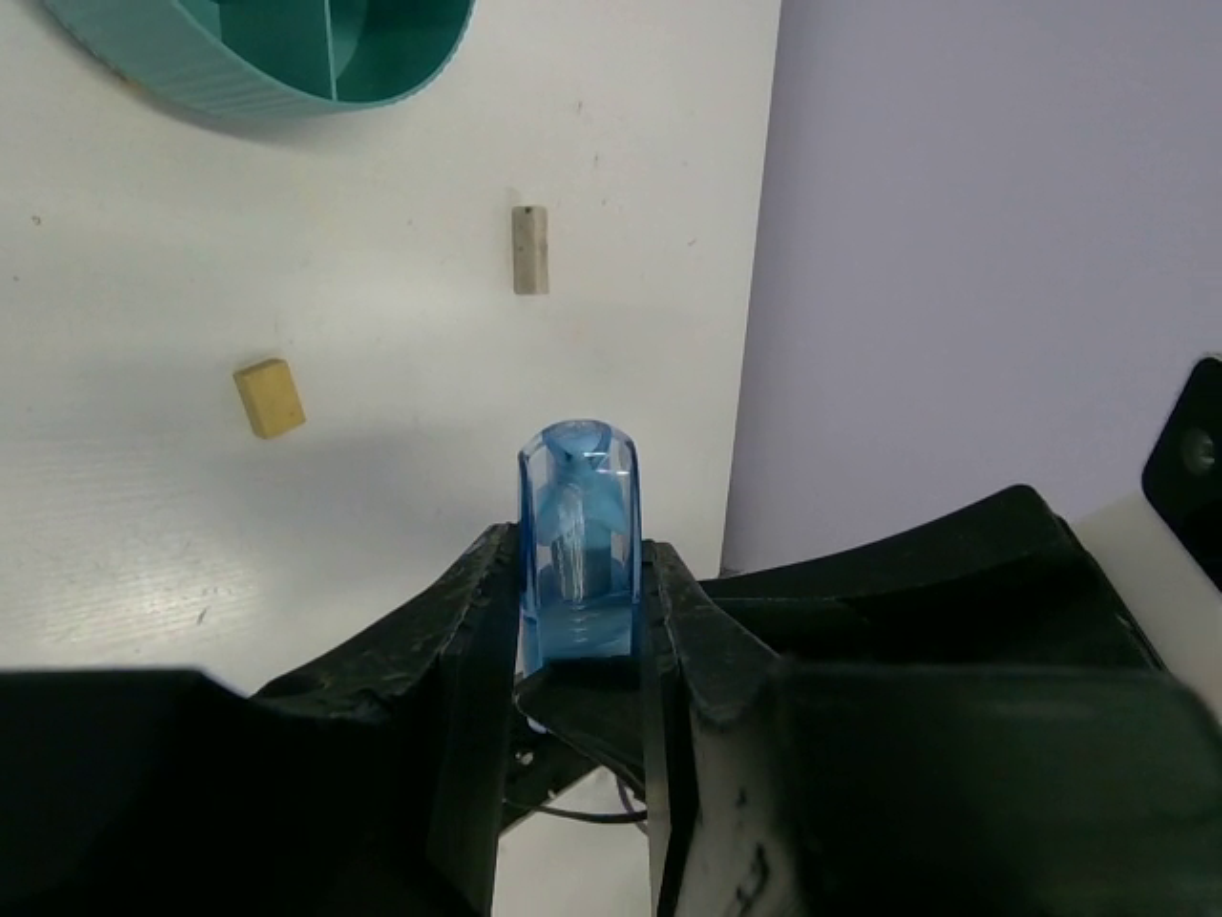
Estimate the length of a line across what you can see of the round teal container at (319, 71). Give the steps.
Real size ≈ 12.2 cm
Edges: (100, 59), (449, 59)
Size in the image = 449 − 100 = 349 px
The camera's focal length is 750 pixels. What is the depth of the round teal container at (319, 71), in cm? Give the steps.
Depth = focal length × real size ÷ size in the image = 750 × 12.2 ÷ 349 = 26.2 cm
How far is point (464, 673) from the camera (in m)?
0.09
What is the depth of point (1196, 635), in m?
0.15
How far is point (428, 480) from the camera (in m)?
0.45
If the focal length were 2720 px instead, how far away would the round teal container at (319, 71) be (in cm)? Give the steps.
Depth = focal length × real size ÷ size in the image = 2720 × 12.2 ÷ 349 = 95.1 cm
